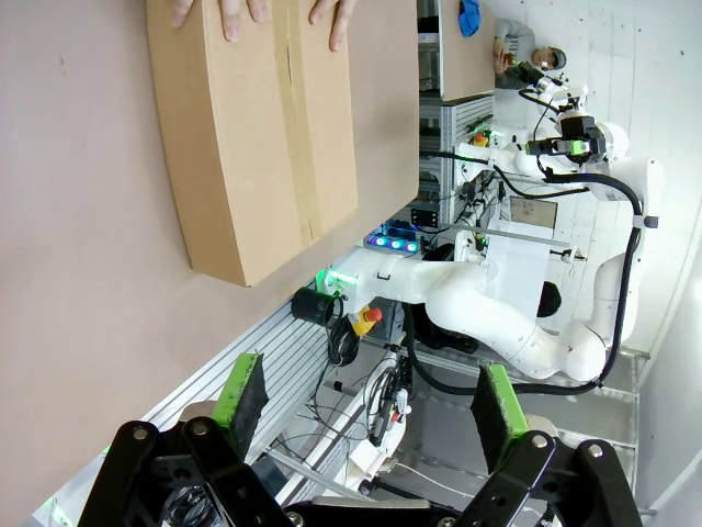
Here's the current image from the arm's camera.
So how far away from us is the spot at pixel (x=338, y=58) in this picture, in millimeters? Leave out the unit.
484
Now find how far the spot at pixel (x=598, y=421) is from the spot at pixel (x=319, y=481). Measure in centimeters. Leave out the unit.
304.2
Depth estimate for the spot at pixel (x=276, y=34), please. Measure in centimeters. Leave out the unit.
38.4
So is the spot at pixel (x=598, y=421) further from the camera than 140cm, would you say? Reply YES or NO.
YES
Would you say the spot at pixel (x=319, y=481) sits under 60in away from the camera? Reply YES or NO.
YES
